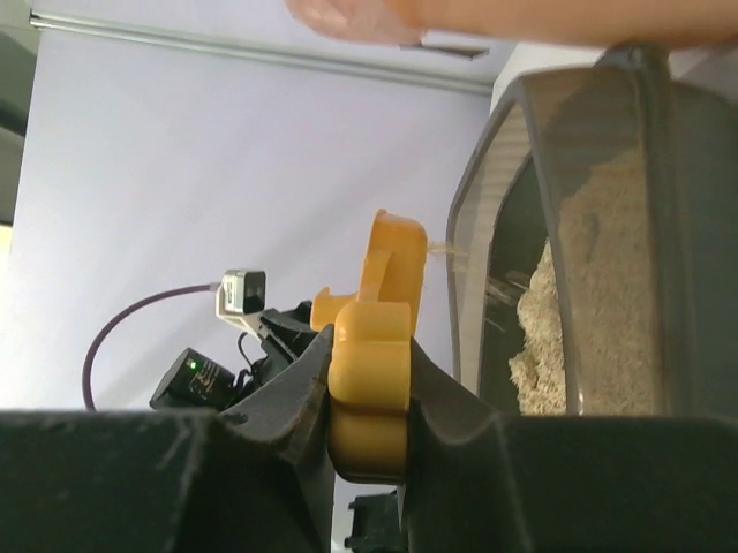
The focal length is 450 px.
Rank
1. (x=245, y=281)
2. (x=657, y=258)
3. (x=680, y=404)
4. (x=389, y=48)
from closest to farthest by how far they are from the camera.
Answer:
(x=680, y=404) < (x=657, y=258) < (x=245, y=281) < (x=389, y=48)

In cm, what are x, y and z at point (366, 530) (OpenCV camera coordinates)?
(-0.6, 31.6, 56.0)

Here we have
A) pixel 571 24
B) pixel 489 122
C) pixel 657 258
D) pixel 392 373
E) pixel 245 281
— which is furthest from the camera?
pixel 245 281

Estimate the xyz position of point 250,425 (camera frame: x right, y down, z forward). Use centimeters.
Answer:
(-1.8, 2.2, 6.8)

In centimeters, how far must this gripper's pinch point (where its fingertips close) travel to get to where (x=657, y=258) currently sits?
12.4

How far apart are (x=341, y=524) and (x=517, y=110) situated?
1.790 feet

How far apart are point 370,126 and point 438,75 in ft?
0.557

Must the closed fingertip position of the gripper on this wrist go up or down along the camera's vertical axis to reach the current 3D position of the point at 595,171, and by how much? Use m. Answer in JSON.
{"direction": "up", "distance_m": 0.067}

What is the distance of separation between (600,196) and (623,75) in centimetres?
7.3

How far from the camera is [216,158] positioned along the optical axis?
909mm

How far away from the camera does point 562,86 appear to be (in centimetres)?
22.4

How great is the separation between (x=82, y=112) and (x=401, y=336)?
1067 millimetres

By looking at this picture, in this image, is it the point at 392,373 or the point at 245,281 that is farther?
the point at 245,281

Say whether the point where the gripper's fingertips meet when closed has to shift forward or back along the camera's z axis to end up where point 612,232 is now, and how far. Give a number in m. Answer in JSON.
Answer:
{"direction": "forward", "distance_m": 0.042}

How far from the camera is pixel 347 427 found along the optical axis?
0.092 meters

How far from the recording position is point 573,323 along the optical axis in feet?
0.611

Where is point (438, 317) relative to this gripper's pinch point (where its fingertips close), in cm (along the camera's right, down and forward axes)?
(13.7, 5.8, 75.1)

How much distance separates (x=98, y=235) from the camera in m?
0.903

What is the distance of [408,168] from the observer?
91.6cm

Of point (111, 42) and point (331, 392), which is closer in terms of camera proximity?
point (331, 392)

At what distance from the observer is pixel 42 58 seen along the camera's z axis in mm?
911

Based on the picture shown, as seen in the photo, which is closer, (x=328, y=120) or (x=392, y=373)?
(x=392, y=373)

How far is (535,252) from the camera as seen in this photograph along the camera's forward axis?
0.433 meters

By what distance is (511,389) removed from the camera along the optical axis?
39.7 centimetres

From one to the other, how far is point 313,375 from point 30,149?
1.098 metres

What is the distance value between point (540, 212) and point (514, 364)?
14.2cm

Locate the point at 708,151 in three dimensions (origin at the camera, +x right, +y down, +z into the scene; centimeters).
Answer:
(15.7, -6.0, 20.6)
